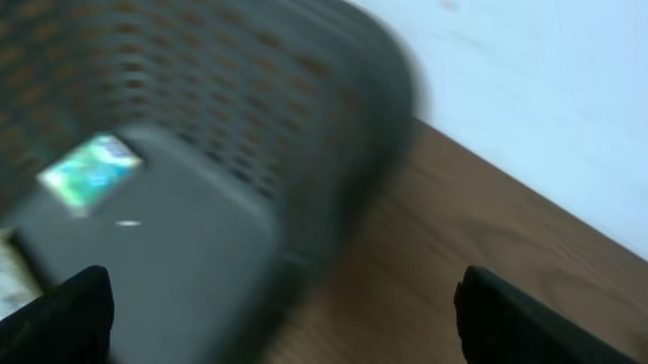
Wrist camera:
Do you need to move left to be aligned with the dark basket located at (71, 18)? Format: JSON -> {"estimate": true}
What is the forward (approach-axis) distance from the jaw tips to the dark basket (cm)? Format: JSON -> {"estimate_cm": 29.3}
